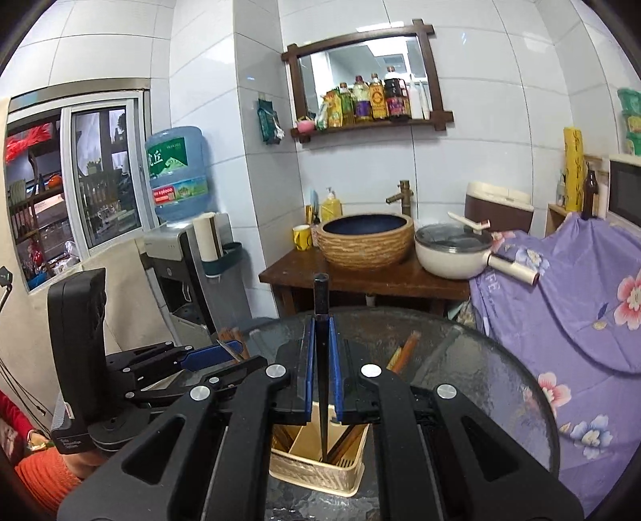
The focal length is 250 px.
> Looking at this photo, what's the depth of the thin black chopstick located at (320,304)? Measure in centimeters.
Approx. 12.0 centimeters.
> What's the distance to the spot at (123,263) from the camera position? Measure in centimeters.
Approx. 85.1 centimeters.
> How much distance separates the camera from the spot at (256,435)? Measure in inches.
Approx. 2.0 inches.
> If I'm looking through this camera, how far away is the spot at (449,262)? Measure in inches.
Approx. 26.7 inches.
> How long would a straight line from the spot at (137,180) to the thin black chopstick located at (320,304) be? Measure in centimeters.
Approx. 124.2 centimeters.
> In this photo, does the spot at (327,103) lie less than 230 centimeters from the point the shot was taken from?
Yes.
